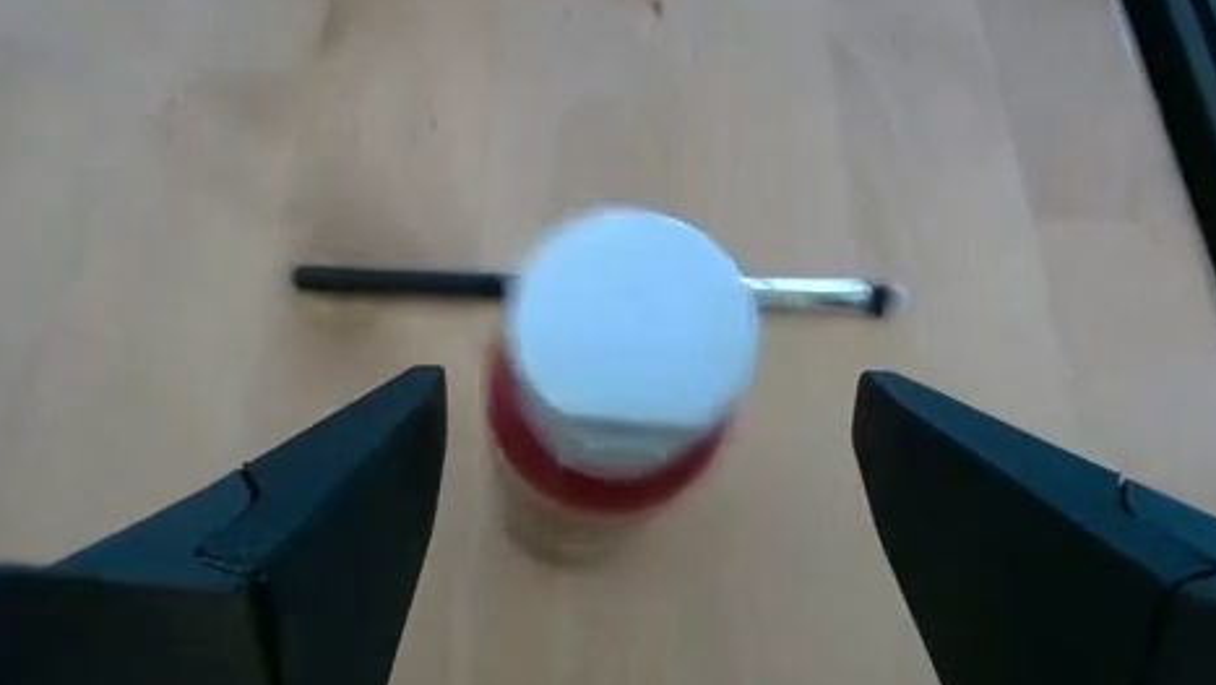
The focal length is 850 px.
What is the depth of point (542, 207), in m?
0.208
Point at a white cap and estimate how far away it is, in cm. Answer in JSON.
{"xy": [628, 313], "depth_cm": 9.2}
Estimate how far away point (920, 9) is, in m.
0.245
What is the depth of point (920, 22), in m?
0.243
